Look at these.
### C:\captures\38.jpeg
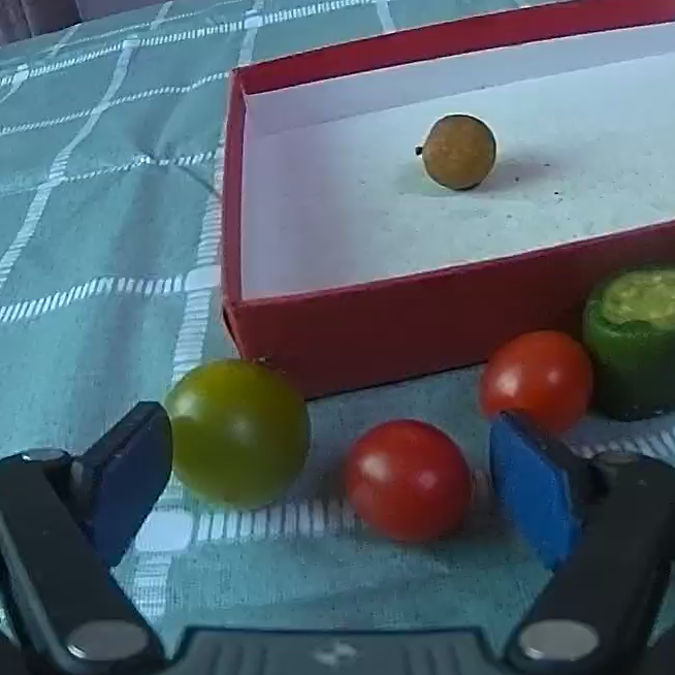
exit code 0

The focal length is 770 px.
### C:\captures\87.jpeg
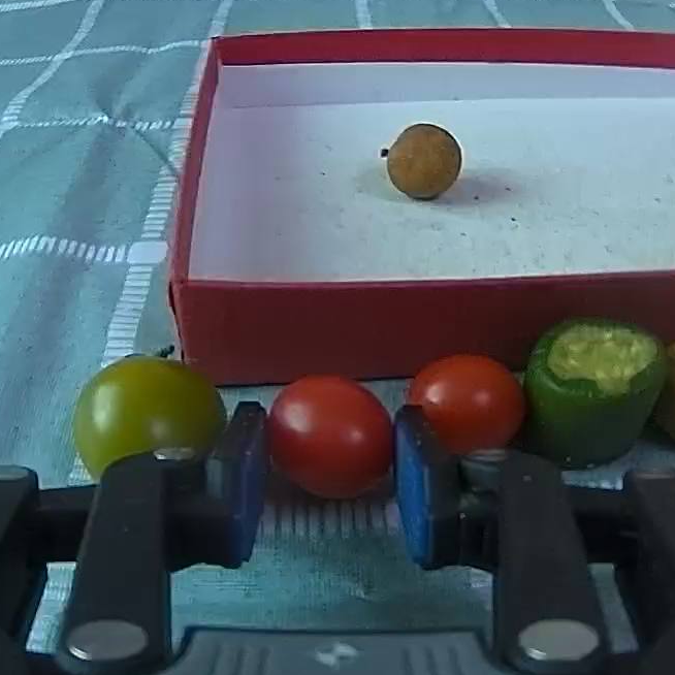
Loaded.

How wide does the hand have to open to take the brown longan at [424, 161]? 2.7 centimetres
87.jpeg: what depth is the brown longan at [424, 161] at 26.4 centimetres
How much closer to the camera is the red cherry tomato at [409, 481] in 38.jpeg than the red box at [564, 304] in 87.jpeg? 3.8 centimetres
